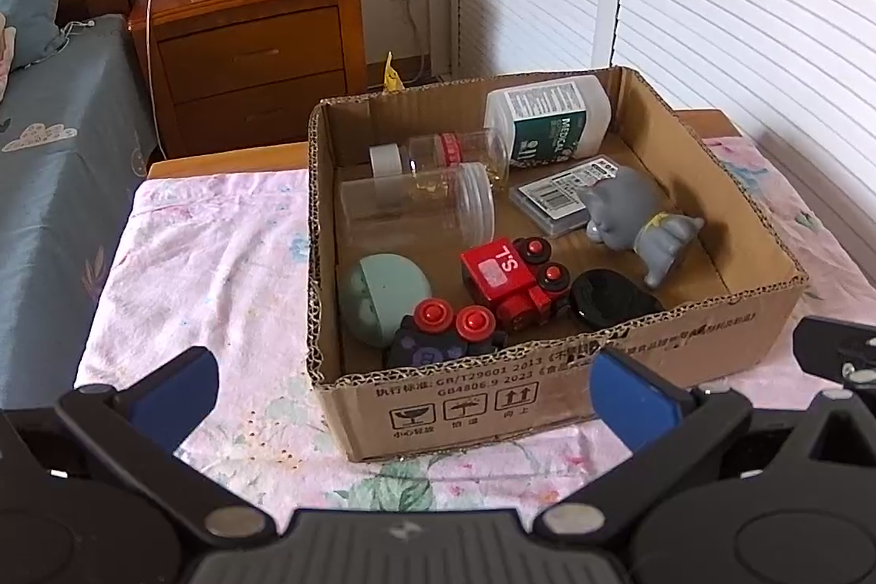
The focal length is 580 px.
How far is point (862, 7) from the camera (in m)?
0.377
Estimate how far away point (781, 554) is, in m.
0.046
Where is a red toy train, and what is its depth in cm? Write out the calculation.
Location: (516, 278)
Edge pixels: (474, 299), (560, 264)
Apparent size = √((560 - 474)² + (299 - 264)²) = 93 px
Real size ≈ 5.0 cm
Distance = focal length × real size / apparent size = 580 × 5.0 / 93 = 31.2 cm
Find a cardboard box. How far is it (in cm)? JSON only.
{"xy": [712, 330], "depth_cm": 24.5}
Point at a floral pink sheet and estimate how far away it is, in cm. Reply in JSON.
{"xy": [211, 260], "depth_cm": 39.1}
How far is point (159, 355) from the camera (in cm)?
33.1
